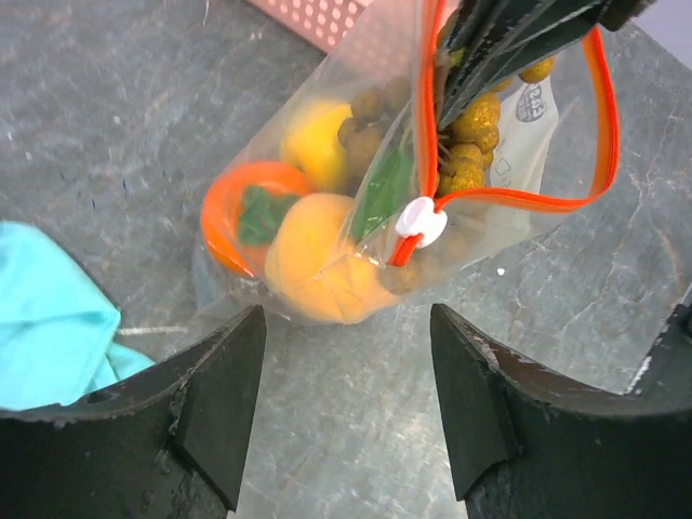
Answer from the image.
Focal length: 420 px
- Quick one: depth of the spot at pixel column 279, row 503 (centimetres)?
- 28.4 cm
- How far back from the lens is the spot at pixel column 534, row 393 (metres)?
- 0.074 m
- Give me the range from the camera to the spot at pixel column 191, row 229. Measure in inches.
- 13.4 in
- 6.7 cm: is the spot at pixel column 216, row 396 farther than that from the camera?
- yes
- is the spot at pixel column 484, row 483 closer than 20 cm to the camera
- yes
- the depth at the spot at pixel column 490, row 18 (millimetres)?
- 152 mm
